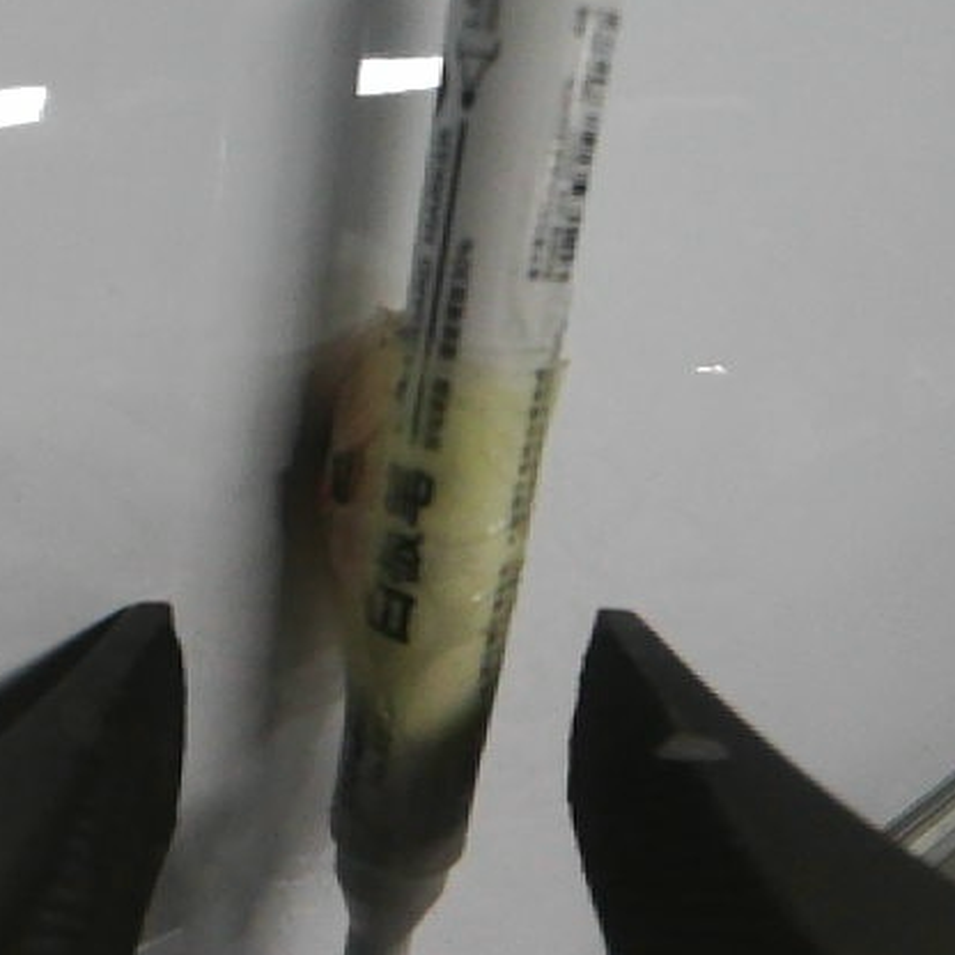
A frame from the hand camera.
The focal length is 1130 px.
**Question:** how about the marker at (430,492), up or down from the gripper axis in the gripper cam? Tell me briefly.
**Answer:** Up.

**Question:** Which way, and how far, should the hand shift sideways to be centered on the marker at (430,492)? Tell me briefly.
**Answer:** Looks like 0.4 centimeters to the right.

